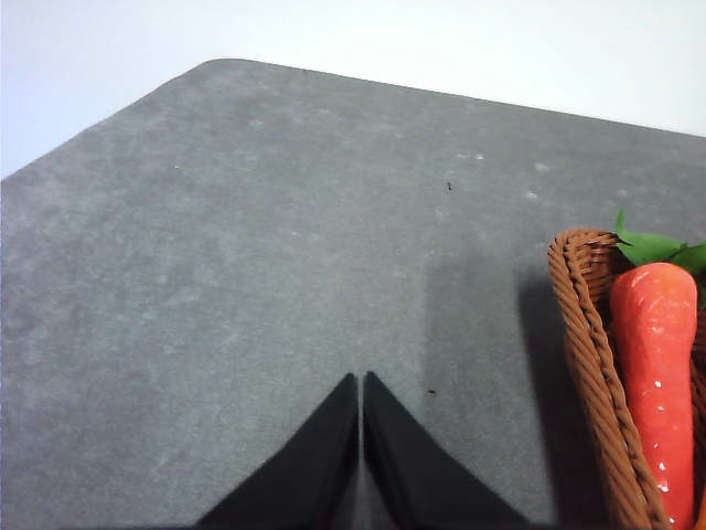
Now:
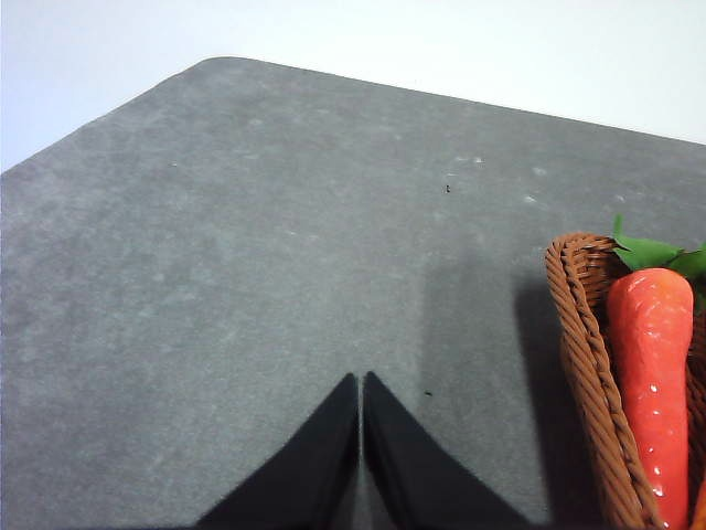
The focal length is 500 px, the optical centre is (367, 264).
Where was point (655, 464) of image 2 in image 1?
[660, 460]
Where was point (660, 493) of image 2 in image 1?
[665, 488]
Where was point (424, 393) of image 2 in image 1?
[427, 392]
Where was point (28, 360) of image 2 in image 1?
[32, 363]
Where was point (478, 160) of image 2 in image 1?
[479, 157]
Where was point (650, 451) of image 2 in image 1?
[655, 446]
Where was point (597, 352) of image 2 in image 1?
[600, 348]
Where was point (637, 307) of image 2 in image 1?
[640, 302]
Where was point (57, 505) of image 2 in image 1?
[63, 507]
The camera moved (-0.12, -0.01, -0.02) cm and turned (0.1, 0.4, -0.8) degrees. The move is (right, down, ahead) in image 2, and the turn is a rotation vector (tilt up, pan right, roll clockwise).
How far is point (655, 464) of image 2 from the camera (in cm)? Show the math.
In image 1: (660, 460)
Lens distortion: small
With the camera's turn undone = (660, 460) rotated by (-0.1, -0.4, 0.8) degrees = (653, 464)
Shift in x = 653 - 655 = -2 px, too small to triangulate
Estimated depth ≈ 21.3 cm
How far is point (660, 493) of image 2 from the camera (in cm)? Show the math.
In image 1: (665, 488)
Lens distortion: small
With the camera's turn undone = (665, 488) rotated by (-0.1, -0.4, 0.8) degrees = (657, 492)
Shift in x = 657 - 660 = -3 px, too small to triangulate
Estimated depth ≈ 20.6 cm
